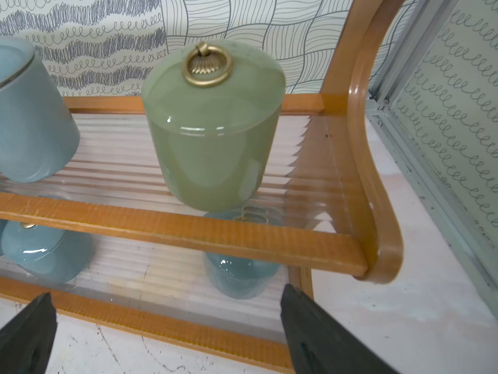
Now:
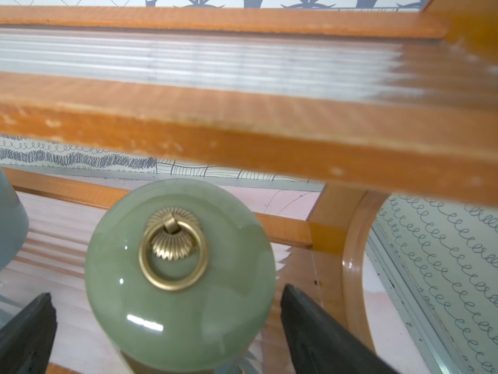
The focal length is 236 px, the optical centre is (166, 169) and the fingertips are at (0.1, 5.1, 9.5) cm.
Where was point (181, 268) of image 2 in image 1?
[212, 75]
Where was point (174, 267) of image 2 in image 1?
[207, 75]
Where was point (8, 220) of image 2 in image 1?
[63, 124]
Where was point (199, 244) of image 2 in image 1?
[225, 57]
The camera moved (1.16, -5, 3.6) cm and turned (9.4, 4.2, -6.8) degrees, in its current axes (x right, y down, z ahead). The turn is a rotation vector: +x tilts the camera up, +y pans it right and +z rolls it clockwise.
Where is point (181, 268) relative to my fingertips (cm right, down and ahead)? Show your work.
Match in image 1: (212, 75)
Lens distortion: small, but non-square pixels can throw off triangulation
Depth ~ 7.7 cm
Right of the camera ~ 0.5 cm
Down from the camera ~ 3.0 cm
From the fingertips = (right, down, depth) - fingertips = (0.5, 3.0, 7.7) - (0.1, 5.1, 9.5) = (0.4, -2.1, -1.8) cm
If I closed now, would that point be between the fingertips? no
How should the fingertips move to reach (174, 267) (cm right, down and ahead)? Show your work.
Match in image 1: (207, 75)
Lens distortion: small, but non-square pixels can throw off triangulation
Depth ~ 7.7 cm
Right of the camera ~ 0.3 cm
Down from the camera ~ 3.0 cm
From the fingertips = (right, down, depth) - fingertips = (0.3, 3.0, 7.7) - (0.1, 5.1, 9.5) = (0.2, -2.1, -1.8) cm
If I closed now, would that point be between the fingertips? no
